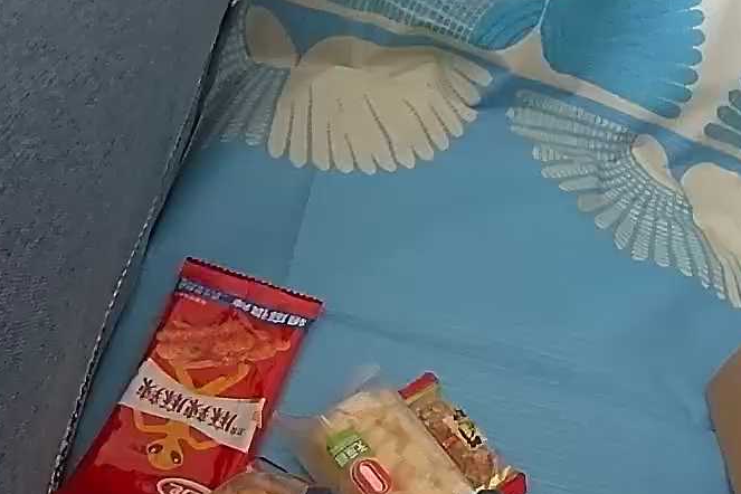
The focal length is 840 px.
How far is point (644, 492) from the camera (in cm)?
36.2
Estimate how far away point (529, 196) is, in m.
0.498
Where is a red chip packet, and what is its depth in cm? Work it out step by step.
Location: (188, 420)
Edges: (134, 377), (256, 444)
Apparent size = √((256 − 134)² + (444 − 377)²) = 139 px
Physical size ≈ 5.4 cm
Depth = focal length × physical size ÷ apparent size = 840 × 5.4 ÷ 139 = 32.6 cm
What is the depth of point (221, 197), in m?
0.411
